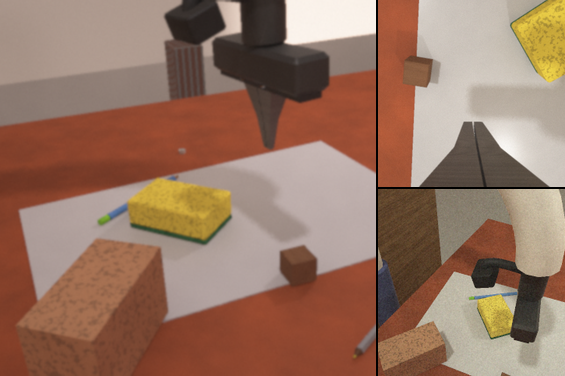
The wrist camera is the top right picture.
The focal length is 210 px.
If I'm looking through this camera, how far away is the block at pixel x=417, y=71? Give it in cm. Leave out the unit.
21.1

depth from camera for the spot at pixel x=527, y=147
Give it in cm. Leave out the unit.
28.0

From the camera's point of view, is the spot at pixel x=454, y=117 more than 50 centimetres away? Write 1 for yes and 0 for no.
0

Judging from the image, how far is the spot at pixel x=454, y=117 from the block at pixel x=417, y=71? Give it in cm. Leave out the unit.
8.1

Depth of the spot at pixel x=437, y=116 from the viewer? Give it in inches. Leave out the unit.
10.2

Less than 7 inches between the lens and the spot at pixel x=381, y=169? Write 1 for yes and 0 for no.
0

